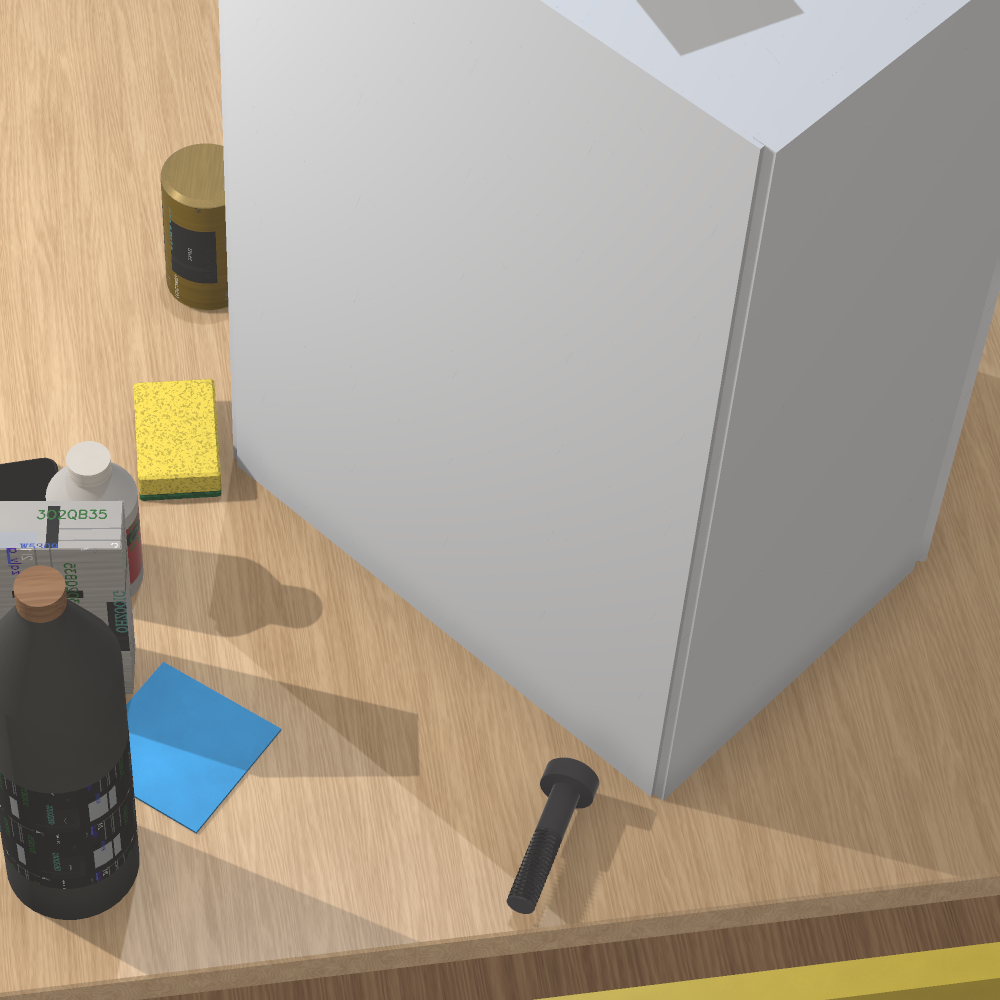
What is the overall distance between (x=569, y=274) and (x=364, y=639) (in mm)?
456

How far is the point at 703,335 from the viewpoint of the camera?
5.480 ft

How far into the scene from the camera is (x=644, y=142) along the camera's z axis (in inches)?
63.18

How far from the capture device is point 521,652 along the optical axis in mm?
2044

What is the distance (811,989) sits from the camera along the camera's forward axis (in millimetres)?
1490

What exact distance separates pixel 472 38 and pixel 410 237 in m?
0.199

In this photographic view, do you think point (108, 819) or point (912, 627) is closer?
point (108, 819)

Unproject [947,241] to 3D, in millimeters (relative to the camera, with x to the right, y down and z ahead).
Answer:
(272, -157, 1809)

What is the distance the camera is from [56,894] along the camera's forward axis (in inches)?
75.81

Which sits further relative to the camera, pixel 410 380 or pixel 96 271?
pixel 96 271

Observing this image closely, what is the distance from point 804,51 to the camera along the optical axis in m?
1.583

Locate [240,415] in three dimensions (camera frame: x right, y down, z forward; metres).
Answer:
(-0.186, -0.061, 2.139)

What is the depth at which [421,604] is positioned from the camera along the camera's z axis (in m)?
2.109

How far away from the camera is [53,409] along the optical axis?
2.214 m

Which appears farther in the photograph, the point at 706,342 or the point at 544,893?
the point at 544,893

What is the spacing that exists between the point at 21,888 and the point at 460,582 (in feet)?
1.188

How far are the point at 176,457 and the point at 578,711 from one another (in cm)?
35.9
